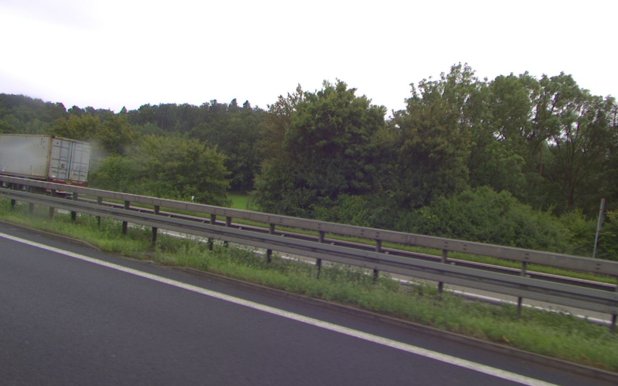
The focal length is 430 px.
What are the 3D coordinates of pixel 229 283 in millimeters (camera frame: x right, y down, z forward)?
(-1542, 1701, 8572)

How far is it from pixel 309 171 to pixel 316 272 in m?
21.5

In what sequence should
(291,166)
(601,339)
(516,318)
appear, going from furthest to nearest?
(291,166) > (516,318) > (601,339)

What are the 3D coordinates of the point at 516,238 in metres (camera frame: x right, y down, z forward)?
(10.78, 2.24, 21.59)

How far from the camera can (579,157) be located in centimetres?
5094

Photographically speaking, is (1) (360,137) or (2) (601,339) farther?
(1) (360,137)

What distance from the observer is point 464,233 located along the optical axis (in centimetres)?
2261

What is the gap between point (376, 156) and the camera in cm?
2768

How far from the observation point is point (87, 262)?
885cm

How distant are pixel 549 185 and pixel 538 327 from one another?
5501 cm

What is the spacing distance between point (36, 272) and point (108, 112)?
45244 millimetres

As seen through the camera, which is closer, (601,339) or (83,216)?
(601,339)

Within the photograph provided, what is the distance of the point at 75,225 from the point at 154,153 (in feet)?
105

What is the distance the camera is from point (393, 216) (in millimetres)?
26081

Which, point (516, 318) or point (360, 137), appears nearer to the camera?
point (516, 318)

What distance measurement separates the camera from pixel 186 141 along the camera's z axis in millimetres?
42994

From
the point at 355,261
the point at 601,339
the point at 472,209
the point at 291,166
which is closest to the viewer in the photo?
the point at 601,339

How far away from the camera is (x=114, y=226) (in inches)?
548

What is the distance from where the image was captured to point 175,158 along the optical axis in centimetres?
4114

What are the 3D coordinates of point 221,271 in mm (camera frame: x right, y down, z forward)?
(-1750, 1538, 8930)

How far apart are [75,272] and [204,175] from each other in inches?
1309

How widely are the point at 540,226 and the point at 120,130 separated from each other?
42835 millimetres

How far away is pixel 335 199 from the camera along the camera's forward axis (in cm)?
2968
